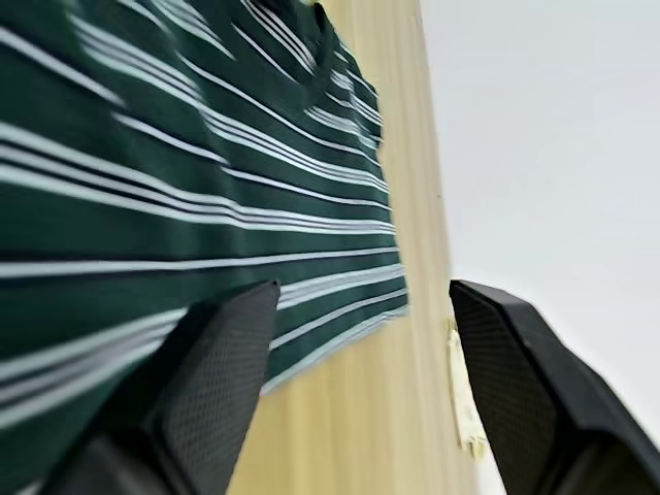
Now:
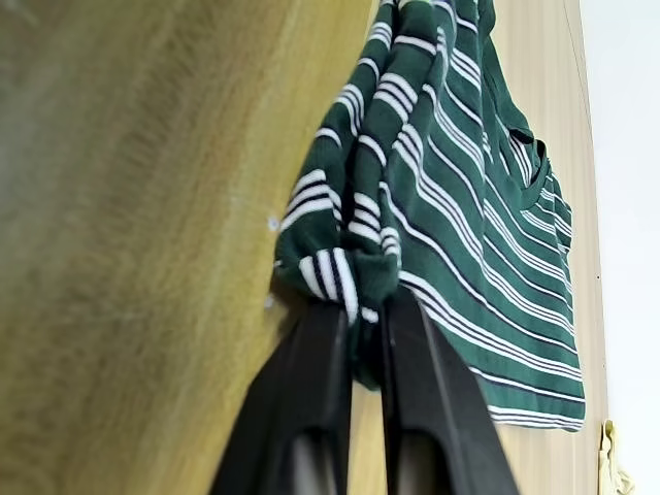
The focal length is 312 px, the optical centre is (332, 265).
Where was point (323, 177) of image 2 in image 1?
out of view
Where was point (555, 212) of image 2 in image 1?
[353, 112]
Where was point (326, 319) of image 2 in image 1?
moved
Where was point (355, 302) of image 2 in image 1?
out of view
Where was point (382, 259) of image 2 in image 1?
out of view
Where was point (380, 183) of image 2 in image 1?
out of view
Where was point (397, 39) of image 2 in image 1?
out of view
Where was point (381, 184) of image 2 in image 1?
out of view
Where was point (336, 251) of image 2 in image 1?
out of view
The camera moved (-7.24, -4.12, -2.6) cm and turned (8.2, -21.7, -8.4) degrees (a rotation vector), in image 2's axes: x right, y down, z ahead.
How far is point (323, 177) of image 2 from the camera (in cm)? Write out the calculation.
Same point in image 1: out of view, so can't triangulate
Depth by eye ≈ 9.1 cm
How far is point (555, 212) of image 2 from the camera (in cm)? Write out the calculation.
Same point in image 1: (353, 112)
Lens distortion: small
Without the rotation = (353, 112) rotated by (-8.2, 21.7, 8.4) degrees = (497, 164)
Parallax in x = 497 - 555 = -58 px
Pixels from centre = 497 - 332 = 165 px
Depth = (focal length × move right - pixels from centre × move ahead) / parallax = (312 × (-7.24) - 165 × (-2.6)) / (-58) = (-2258.88 - (-429)) / (-58) = -1829.88 / (-58) = 31.5 cm
